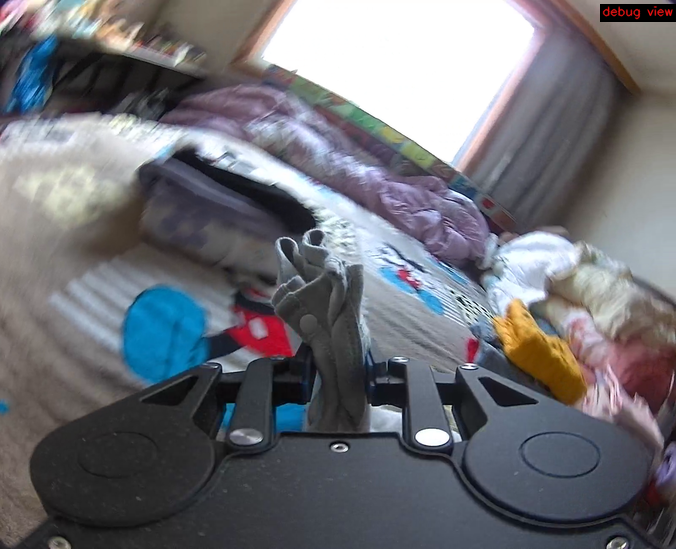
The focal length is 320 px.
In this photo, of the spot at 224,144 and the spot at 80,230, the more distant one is the spot at 224,144.
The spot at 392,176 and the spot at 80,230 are 57.2 inches apart.
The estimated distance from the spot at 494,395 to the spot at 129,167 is 23.0 inches.
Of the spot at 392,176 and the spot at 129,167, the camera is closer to the spot at 129,167.
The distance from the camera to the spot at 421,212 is 56.2 inches.
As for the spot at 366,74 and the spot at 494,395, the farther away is the spot at 366,74.
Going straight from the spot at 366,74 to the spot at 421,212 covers 33.7 inches.
